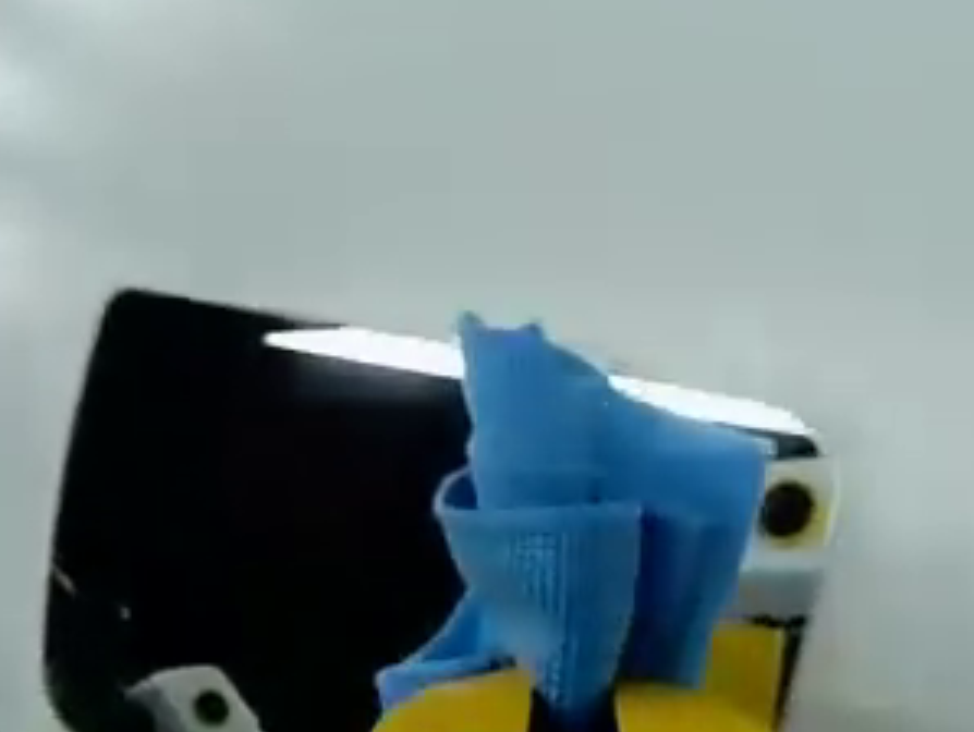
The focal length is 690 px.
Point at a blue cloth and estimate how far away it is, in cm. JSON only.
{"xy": [593, 514], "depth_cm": 9.6}
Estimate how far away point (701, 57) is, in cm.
15.7
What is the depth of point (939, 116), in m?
0.134
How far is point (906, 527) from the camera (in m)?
0.121
